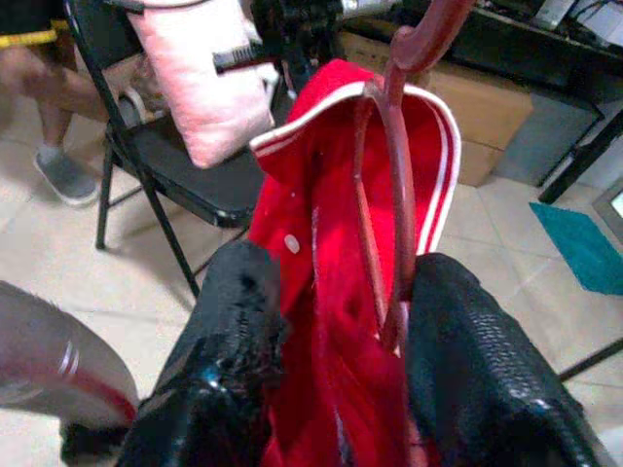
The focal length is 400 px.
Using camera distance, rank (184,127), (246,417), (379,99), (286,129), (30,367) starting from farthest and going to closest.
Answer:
(184,127) > (30,367) > (286,129) > (379,99) > (246,417)

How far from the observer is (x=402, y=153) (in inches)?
3.32

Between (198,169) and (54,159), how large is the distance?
1.944 ft

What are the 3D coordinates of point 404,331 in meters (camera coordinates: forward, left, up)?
(0.087, -0.020, -0.023)

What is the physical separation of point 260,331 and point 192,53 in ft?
2.618

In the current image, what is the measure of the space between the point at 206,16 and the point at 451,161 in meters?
0.778

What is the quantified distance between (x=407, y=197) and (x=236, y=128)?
2.651 feet

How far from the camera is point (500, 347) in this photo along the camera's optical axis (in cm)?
6.1

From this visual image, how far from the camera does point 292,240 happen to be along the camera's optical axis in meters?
0.172

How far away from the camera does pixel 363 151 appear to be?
140 mm

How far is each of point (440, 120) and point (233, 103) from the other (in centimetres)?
76.6

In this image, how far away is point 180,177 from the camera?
2.651 ft

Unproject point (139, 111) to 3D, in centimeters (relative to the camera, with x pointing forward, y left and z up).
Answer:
(91.9, 41.0, 27.9)

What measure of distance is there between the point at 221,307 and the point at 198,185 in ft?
2.553

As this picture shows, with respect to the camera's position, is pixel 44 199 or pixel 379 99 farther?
pixel 44 199

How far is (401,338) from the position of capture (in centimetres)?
8.8

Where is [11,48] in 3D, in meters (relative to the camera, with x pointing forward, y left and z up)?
(0.801, 0.623, 0.374)

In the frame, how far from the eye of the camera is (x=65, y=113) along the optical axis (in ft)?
3.559

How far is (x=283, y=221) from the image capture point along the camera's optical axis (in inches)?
6.63

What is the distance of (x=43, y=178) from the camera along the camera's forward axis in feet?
3.767

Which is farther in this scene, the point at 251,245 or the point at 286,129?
the point at 286,129

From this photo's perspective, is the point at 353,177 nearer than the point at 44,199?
Yes

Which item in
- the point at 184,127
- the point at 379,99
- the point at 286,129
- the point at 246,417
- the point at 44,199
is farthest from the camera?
the point at 44,199
